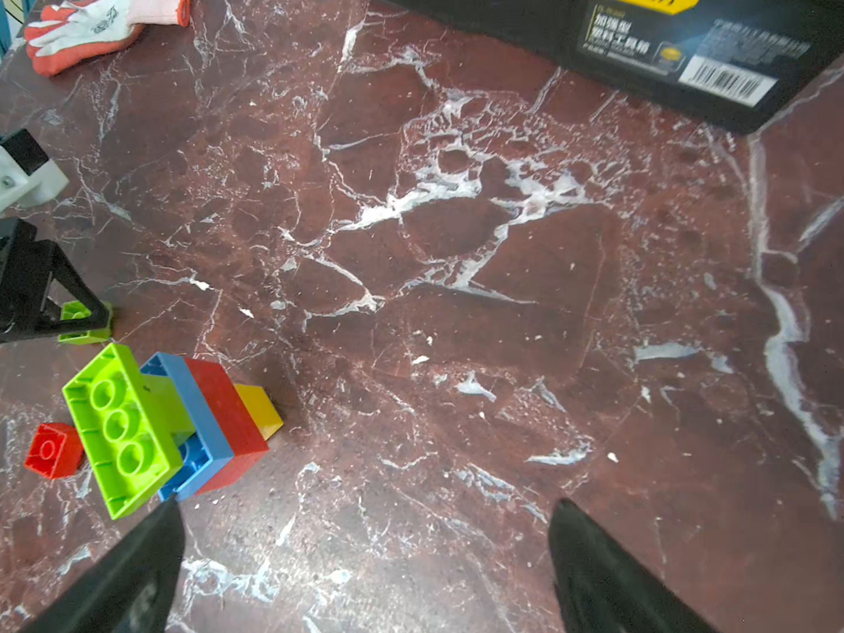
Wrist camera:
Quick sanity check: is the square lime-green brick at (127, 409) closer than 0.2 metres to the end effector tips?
Yes.
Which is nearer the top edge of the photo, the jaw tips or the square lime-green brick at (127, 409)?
The square lime-green brick at (127, 409).
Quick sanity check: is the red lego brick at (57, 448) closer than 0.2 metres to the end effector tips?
No.
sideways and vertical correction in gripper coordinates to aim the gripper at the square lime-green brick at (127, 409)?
0.107 metres left, 0.032 metres down.
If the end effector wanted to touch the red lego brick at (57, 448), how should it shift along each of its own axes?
0.242 metres left, 0.149 metres down, 0.160 metres forward.
